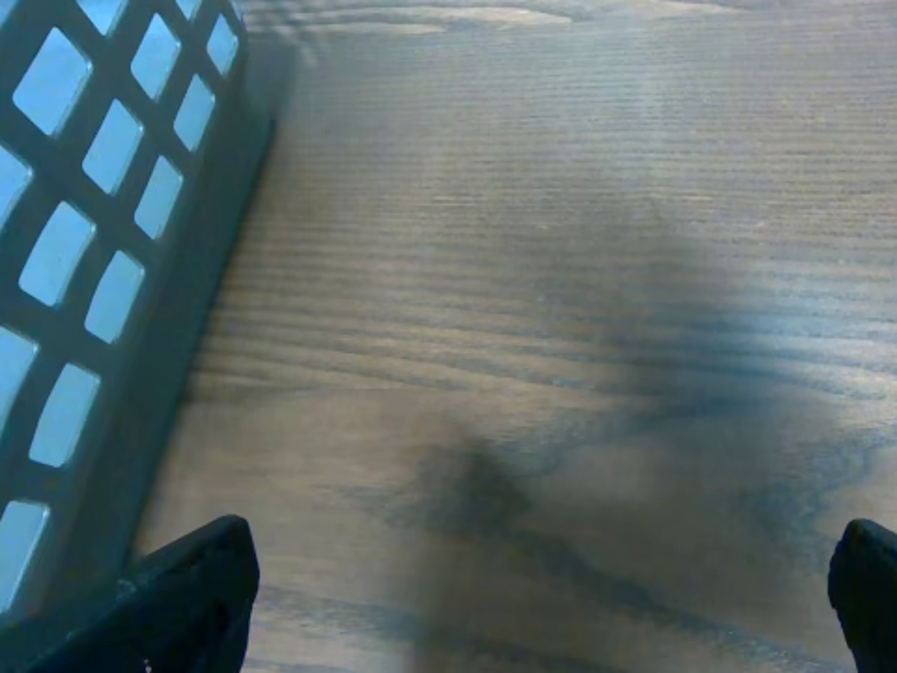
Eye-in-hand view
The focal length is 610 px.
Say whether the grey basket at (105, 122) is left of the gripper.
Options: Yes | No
Yes
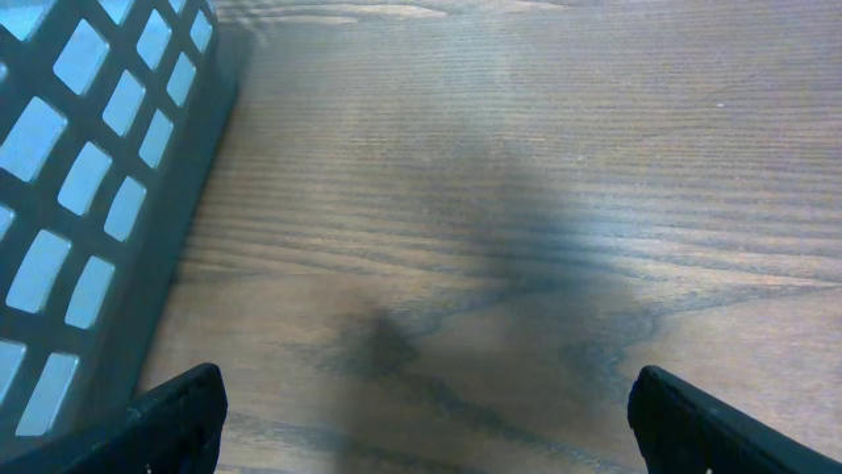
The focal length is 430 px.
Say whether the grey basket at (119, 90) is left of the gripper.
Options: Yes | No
Yes
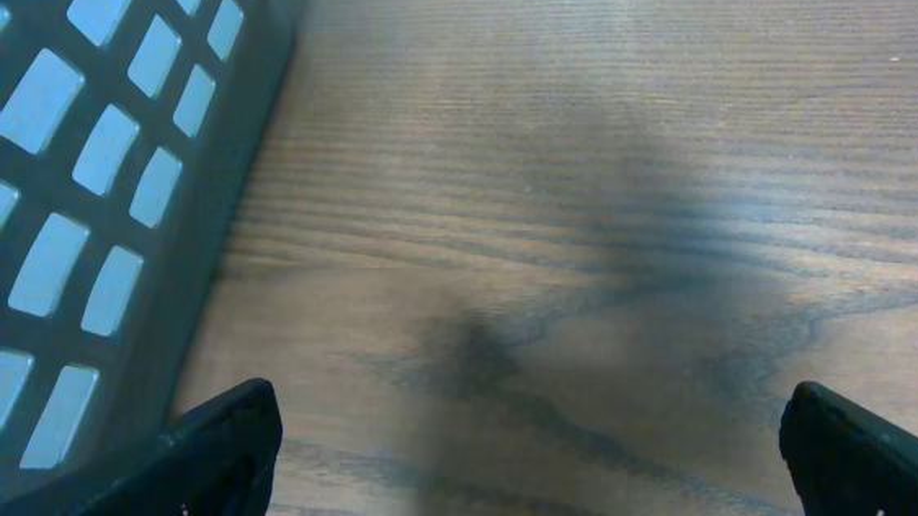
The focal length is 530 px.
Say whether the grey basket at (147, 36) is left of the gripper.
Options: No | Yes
Yes
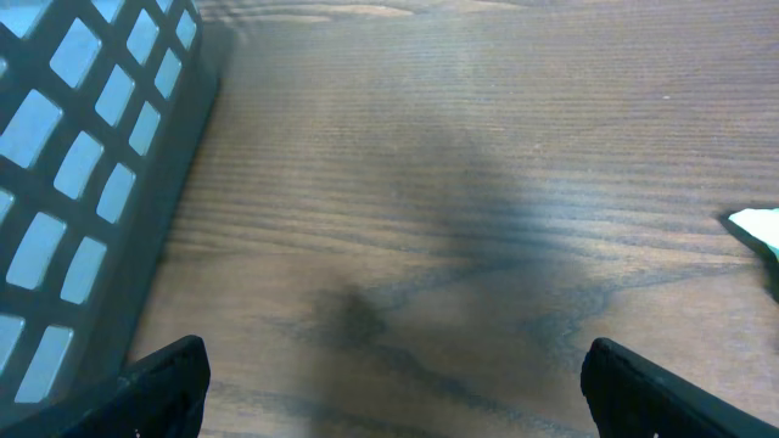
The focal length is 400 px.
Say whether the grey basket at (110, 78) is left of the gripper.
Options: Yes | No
Yes
